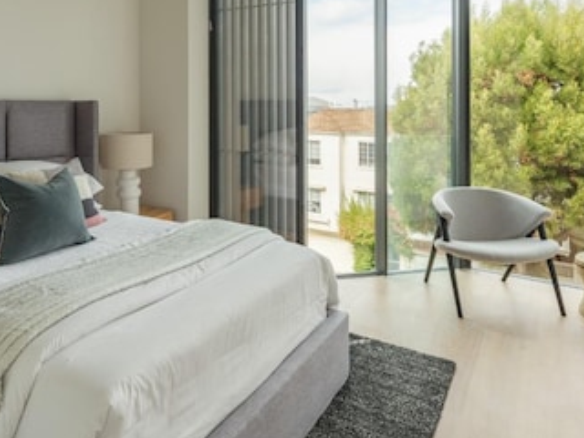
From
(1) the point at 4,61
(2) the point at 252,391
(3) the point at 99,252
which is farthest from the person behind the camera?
(1) the point at 4,61

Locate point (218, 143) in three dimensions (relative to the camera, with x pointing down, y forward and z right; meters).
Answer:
(-0.63, 4.08, -0.61)

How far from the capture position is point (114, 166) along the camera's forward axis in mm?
3443

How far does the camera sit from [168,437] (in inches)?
56.3

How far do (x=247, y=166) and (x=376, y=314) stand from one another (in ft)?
4.84

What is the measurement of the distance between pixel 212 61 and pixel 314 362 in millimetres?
2660

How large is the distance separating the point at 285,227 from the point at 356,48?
1494mm

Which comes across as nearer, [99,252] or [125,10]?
[99,252]

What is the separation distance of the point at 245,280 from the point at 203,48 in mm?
2521

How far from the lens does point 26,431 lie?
1276 millimetres

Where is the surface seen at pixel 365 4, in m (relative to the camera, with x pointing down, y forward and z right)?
(-1.66, 3.82, 0.56)

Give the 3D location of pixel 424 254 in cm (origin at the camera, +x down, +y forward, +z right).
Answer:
(26, 423, 103)

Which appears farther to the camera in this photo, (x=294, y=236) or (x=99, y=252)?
(x=294, y=236)

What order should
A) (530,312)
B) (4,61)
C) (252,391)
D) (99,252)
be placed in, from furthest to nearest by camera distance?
(530,312) > (4,61) > (99,252) > (252,391)

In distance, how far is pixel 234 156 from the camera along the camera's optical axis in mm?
4048

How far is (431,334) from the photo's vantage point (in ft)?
10.5

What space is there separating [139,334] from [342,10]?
10.3 feet

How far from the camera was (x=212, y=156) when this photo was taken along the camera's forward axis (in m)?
4.10

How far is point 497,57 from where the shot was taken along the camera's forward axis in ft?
12.7

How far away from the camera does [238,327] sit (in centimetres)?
172

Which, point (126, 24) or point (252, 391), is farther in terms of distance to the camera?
point (126, 24)

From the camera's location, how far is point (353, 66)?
3.90m

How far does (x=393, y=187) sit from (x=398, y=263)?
24.4 inches
